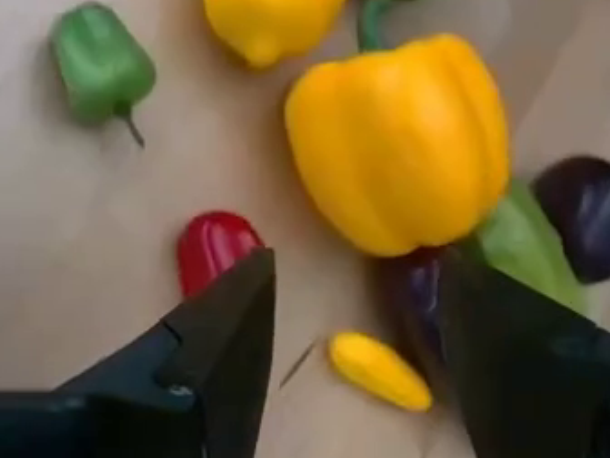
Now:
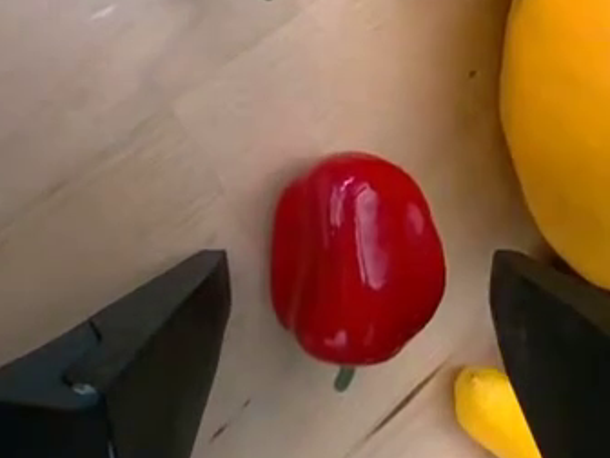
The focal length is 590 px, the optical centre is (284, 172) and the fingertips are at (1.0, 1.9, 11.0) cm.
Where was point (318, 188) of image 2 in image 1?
[191, 235]
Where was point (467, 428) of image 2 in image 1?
[347, 375]
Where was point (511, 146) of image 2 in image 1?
[308, 194]
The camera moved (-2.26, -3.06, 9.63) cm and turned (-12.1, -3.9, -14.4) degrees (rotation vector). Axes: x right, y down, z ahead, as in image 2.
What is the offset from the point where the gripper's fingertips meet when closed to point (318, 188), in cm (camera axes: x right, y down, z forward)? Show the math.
In image 1: (191, 235)
Lens distortion: small
With the camera's turn undone = (191, 235) rotated by (12.1, 3.9, 14.4) degrees = (234, 91)
Parallax in y = 91 − 188 = -97 px
Pixels from centre = 91 − 172 = -81 px
Depth = (focal length × move down − pixels from centre × move ahead) / parallax = (590 × (-3.06) − (-81) × 9.63) / (-97) = (-1805.4 − (-780.03)) / (-97) = -1025.37 / (-97) = 10.6 cm
Right of the camera = (x − centre x) × depth / focal length = (318 − 284) × 10.6 / 590 = 0.6 cm
Down from the camera = (y − centre y) × depth / focal length = (188 − 172) × 10.6 / 590 = 0.3 cm
From the fingertips = (right, down, depth) − fingertips = (0.6, 0.3, 10.6) − (1.0, 1.9, 11.0) = (-0.4, -1.6, -0.4) cm
Between the fingers? maybe
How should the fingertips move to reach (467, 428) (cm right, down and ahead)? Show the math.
In image 1: (347, 375)
Lens distortion: small
With the camera's turn undone = (347, 375) rotated by (12.1, 3.9, 14.4) degrees = (348, 259)
Parallax in y = 259 − 428 = -169 px
Pixels from centre = 259 − 172 = 87 px
Depth = (focal length × move down − pixels from centre × move ahead) / parallax = (590 × (-3.06) − 87 × 9.63) / (-169) = (-1805.4 − 837.81) / (-169) = -2643.21 / (-169) = 15.6 cm
Right of the camera = (x − centre x) × depth / focal length = (467 − 284) × 15.6 / 590 = 4.8 cm
Down from the camera = (y − centre y) × depth / focal length = (428 − 172) × 15.6 / 590 = 6.8 cm
From the fingertips = (right, down, depth) − fingertips = (4.8, 6.8, 15.6) − (1.0, 1.9, 11.0) = (3.8, 4.9, 4.6) cm
Between the fingers? no
